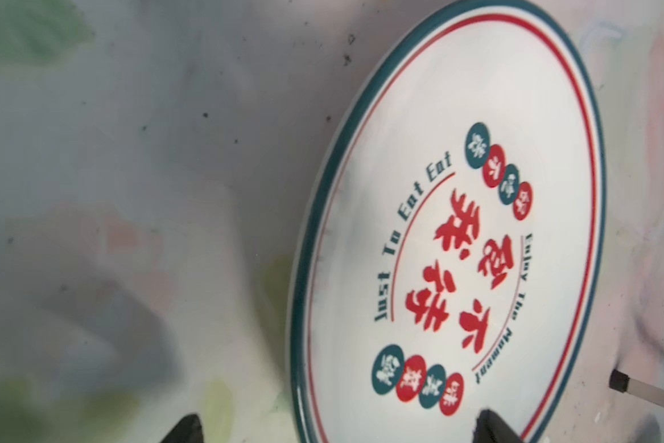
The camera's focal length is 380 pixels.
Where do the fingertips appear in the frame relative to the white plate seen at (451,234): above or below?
below
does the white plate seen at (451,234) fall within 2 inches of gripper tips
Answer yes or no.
no
